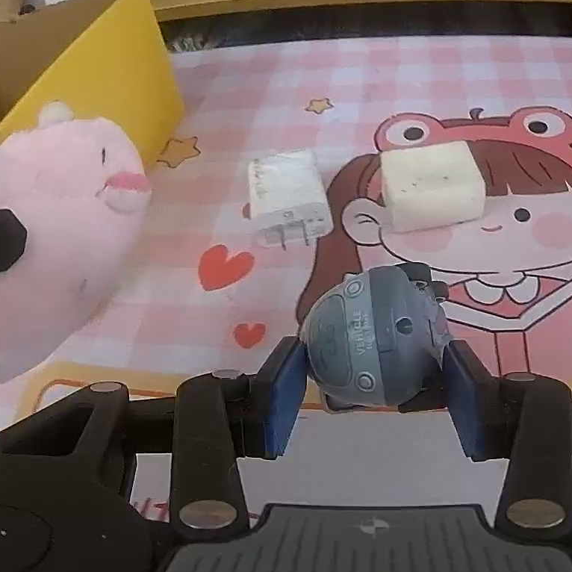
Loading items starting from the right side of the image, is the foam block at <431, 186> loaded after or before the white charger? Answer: before
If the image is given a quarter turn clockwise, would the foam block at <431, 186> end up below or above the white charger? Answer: below
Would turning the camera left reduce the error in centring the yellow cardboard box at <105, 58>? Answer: yes
